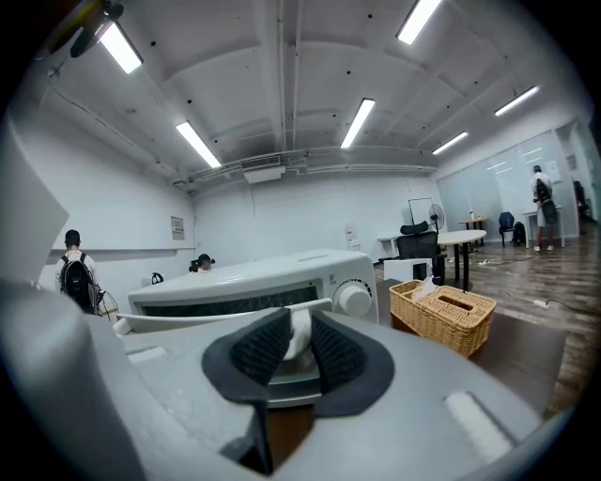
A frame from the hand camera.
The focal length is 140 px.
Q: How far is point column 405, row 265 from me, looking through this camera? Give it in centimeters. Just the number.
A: 109.7
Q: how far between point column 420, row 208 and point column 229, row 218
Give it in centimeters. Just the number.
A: 586.1
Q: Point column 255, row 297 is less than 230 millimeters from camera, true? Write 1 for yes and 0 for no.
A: 1
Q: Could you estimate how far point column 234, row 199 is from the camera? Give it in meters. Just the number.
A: 3.638
